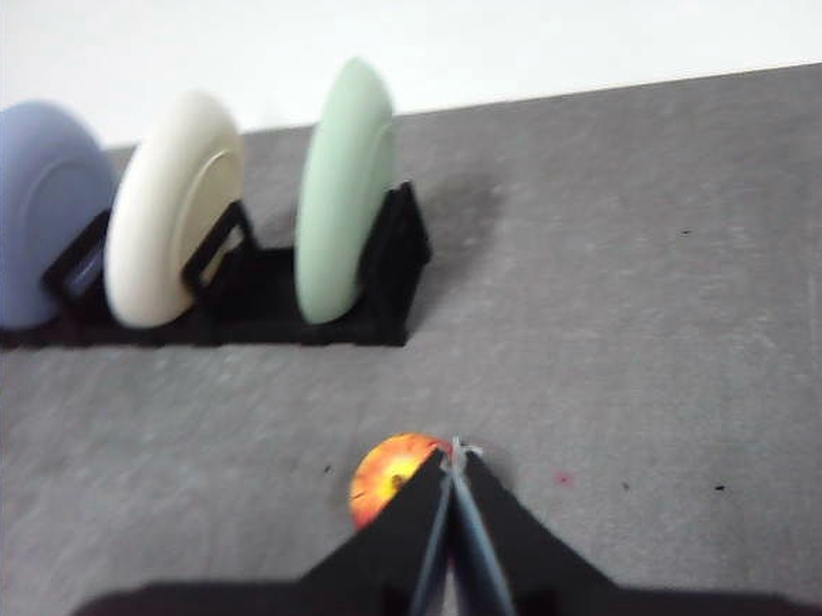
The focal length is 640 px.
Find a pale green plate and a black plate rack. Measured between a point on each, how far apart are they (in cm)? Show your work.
Pale green plate: at (342, 186), depth ≈ 39.6 cm
Black plate rack: at (361, 307), depth ≈ 50.1 cm
Offset across the image ≈ 7.0 cm
Depth offset = 50.1 - 39.6 = 10.5 cm
Total distance = √(offset across the image² + depth offset²) = √(7.0² + 10.5²) = 12.6 cm
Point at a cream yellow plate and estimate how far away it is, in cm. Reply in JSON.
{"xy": [169, 209], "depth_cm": 44.4}
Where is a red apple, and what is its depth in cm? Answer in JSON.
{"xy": [385, 479], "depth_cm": 34.7}
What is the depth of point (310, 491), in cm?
42.4
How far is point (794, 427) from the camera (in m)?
0.389
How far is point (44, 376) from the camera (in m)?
0.561
